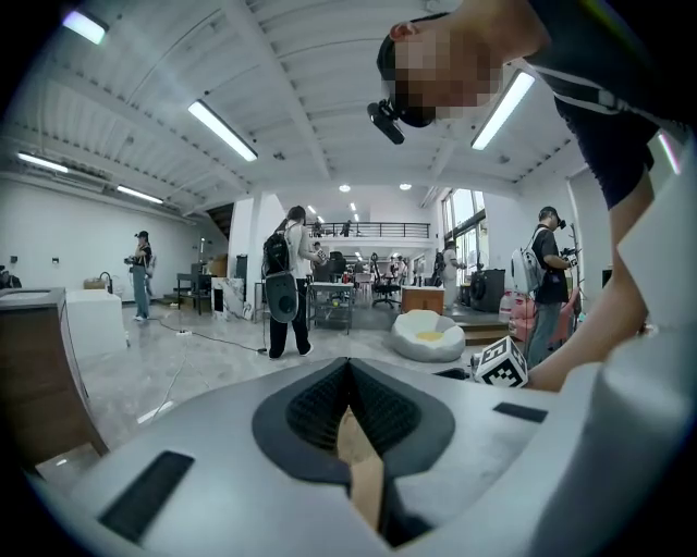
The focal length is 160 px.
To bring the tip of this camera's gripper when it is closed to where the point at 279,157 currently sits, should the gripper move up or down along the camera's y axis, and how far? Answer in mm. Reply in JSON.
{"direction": "up", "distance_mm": 1760}

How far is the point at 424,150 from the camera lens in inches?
82.12

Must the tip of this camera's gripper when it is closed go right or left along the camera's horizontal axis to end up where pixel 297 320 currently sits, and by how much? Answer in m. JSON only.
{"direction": "left", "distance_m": 0.509}

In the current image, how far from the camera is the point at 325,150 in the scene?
7.468 ft

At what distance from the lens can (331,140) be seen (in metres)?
2.060

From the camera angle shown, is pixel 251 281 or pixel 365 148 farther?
pixel 251 281

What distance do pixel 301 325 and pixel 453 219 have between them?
6467 millimetres

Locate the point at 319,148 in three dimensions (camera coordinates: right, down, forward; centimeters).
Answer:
(-41.1, -198.0, 212.6)

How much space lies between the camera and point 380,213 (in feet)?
17.704

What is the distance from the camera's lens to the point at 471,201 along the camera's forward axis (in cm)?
449.6

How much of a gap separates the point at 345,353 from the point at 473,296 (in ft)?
10.739

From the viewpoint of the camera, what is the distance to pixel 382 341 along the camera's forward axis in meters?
2.240

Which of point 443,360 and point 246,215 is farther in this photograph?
point 246,215

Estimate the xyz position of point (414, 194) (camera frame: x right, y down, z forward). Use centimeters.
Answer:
(232.3, -284.8, 503.9)

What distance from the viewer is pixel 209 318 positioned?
2669mm

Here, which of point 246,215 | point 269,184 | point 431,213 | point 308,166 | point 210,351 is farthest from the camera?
point 431,213

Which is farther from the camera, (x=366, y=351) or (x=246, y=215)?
(x=246, y=215)

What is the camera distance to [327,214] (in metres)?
5.837

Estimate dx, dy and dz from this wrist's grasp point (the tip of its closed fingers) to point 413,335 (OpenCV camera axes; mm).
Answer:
(801, 658, 1737)

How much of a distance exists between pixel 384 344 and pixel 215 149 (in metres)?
4.071

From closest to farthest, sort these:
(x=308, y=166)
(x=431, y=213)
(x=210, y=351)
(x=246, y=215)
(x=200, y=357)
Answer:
(x=200, y=357) < (x=210, y=351) < (x=308, y=166) < (x=246, y=215) < (x=431, y=213)

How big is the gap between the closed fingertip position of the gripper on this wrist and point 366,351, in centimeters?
197.7

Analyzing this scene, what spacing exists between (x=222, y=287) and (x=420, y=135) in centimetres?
415.4

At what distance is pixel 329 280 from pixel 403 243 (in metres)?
3.536

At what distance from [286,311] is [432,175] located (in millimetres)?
3152

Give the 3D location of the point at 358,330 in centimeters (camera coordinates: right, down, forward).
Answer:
(21.1, 91.0, 272.5)

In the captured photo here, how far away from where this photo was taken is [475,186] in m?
2.391
